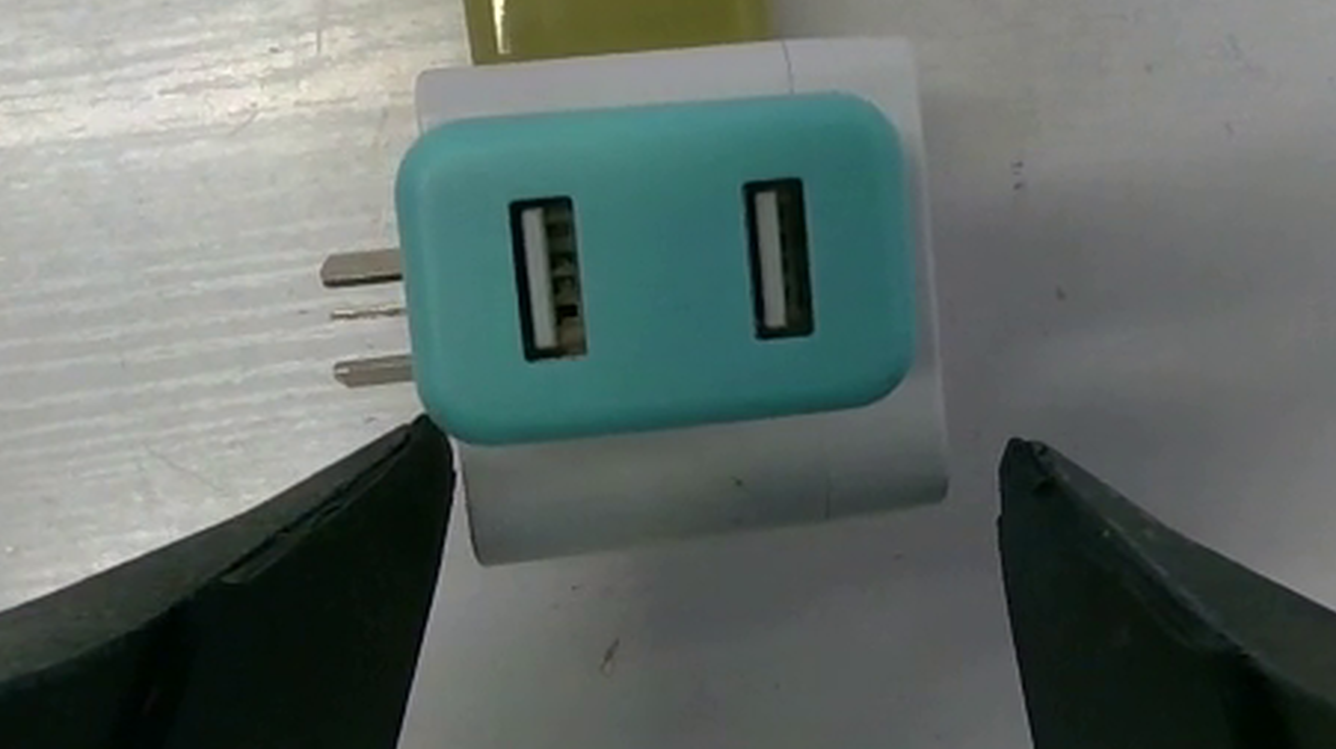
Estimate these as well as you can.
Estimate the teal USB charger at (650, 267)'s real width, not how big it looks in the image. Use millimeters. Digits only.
31
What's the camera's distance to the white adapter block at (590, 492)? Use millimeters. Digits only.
138
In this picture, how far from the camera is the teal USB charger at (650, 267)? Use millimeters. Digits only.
110
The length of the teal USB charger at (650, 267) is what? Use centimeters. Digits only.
4.9
